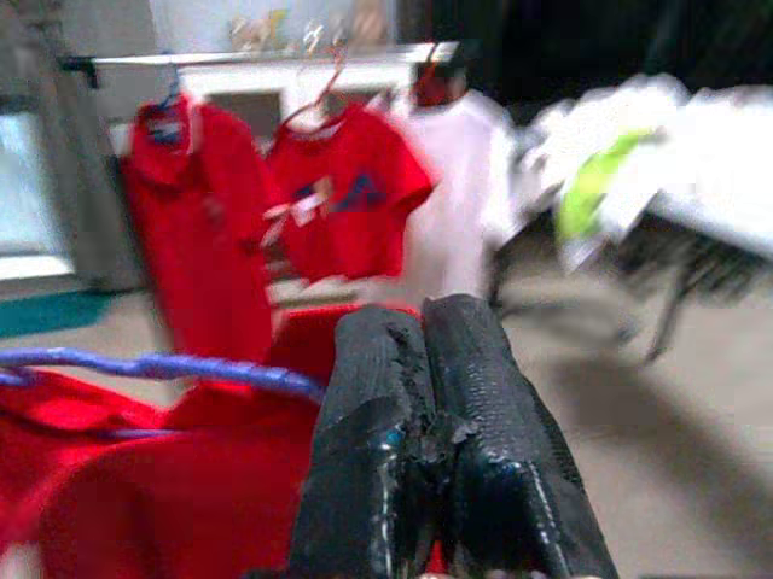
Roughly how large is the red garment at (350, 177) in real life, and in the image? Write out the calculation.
Actual size ≈ 32.1 cm
Opposite edges: (343, 112), (362, 277)
Size in pixels = √((362 - 343)² + (277 - 112)²) = 166 px
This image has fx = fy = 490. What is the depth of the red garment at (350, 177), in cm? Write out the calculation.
Depth = focal length · actual size / size in pixels = 490 · 32.1 / 166 = 94.8 cm
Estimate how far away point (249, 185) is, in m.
0.838
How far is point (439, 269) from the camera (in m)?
1.063
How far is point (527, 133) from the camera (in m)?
0.940
